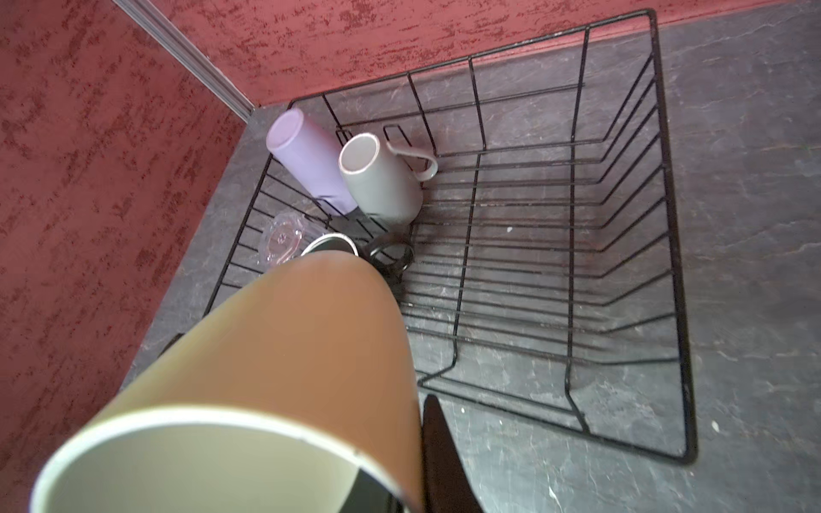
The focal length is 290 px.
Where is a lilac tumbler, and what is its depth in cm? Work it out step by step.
Location: (303, 146)
Edges: (297, 180), (338, 143)
Apparent span = √((338 - 297)² + (180 - 143)²) = 55 px
Actual span ≈ 6.9 cm
Depth = focal length × actual span / apparent span = 290 × 6.9 / 55 = 36.4 cm
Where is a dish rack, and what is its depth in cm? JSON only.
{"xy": [540, 293], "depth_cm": 31.6}
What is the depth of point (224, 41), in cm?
60.5
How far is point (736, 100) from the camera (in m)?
0.310
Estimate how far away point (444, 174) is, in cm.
42.5
